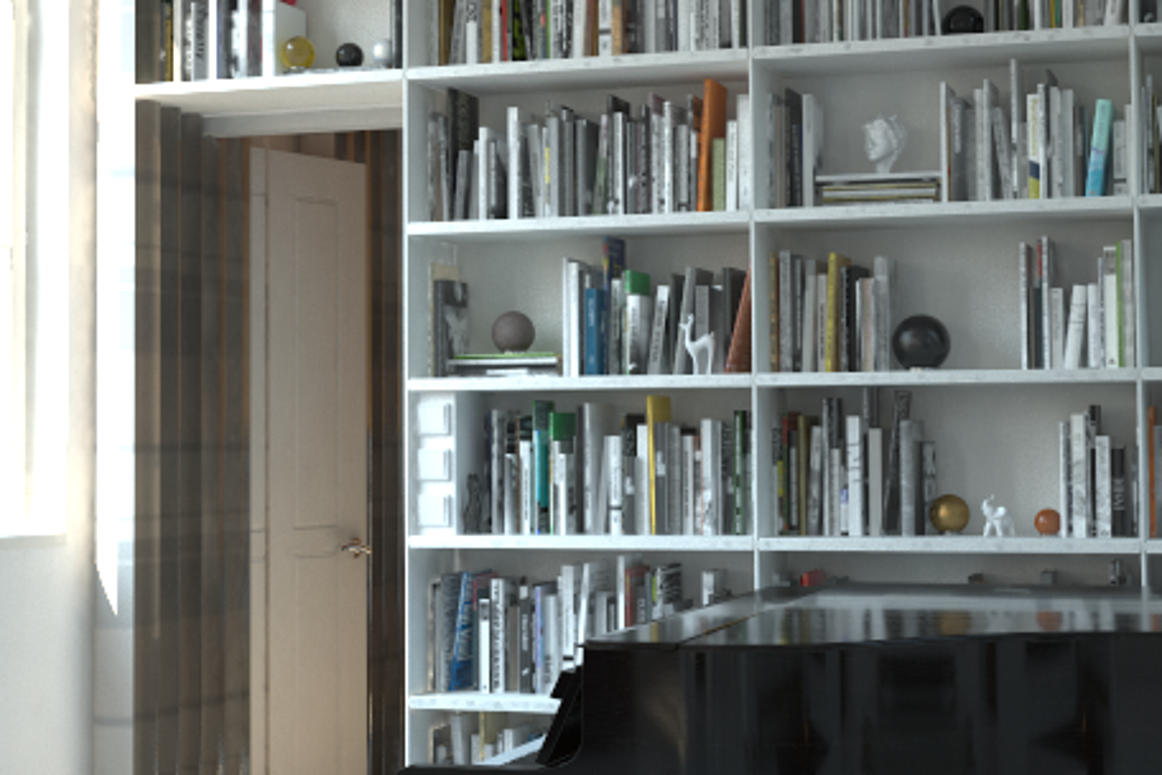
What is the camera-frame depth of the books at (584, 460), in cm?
536.2
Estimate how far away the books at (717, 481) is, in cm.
527.0
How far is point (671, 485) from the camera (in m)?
5.29
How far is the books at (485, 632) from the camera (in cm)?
544.8
